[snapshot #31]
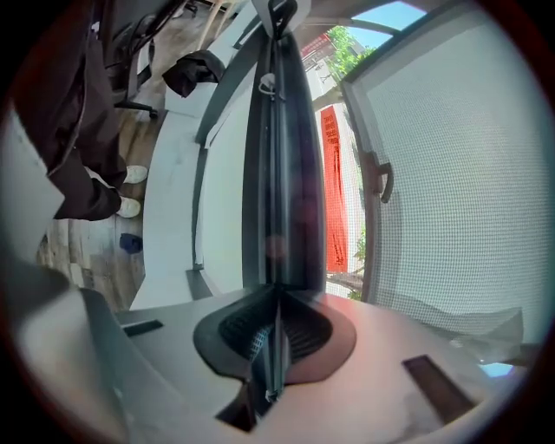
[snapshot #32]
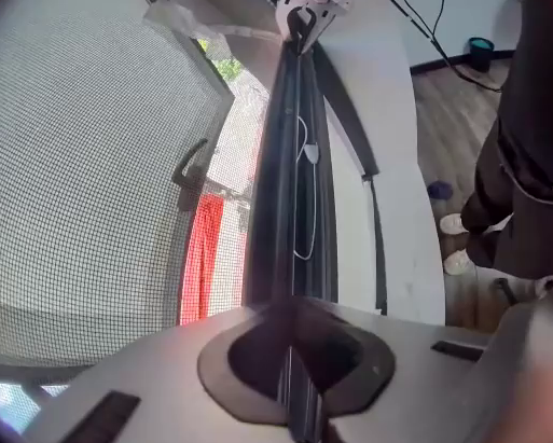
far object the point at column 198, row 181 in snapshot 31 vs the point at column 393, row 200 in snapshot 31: The point at column 198, row 181 in snapshot 31
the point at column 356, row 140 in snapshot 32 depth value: 70.4 centimetres
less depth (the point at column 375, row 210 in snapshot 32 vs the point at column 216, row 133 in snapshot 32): The point at column 216, row 133 in snapshot 32
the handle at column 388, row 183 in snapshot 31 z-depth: 24.9 centimetres
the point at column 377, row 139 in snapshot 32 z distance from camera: 67.1 centimetres
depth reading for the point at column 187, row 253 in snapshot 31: 73.1 centimetres
